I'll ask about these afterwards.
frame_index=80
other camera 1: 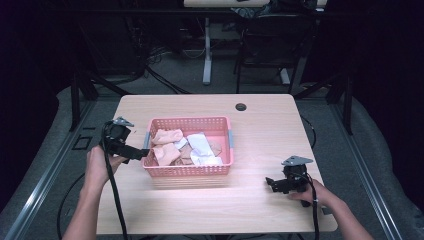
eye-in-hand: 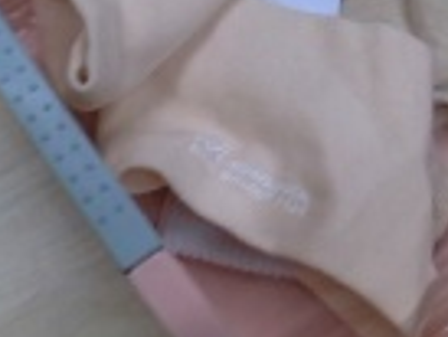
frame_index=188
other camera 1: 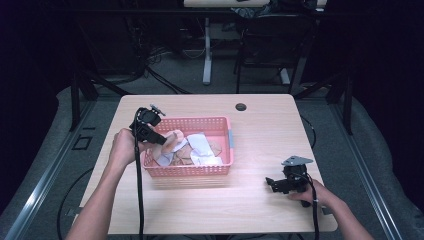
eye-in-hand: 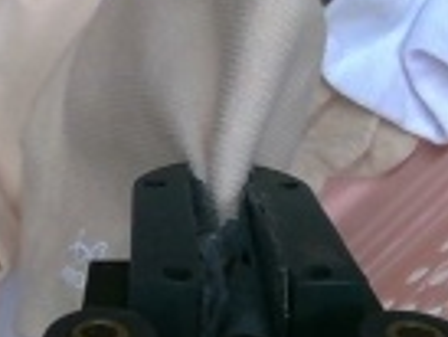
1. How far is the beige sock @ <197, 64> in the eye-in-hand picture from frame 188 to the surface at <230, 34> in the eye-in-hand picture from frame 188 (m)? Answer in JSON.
{"result_m": 0.007}
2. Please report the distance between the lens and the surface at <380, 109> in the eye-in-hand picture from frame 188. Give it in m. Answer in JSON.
{"result_m": 0.237}
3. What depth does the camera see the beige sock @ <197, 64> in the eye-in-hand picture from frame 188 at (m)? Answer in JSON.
{"result_m": 0.117}
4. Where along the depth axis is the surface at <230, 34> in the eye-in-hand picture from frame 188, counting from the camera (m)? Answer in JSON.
{"result_m": 0.114}
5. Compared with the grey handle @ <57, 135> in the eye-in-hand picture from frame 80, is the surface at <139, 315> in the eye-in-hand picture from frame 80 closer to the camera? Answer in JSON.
{"result": false}
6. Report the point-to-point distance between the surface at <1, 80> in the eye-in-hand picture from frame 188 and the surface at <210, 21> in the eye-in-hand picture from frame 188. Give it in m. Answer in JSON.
{"result_m": 0.107}
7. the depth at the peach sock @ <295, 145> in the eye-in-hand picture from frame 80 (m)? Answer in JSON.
{"result_m": 0.213}
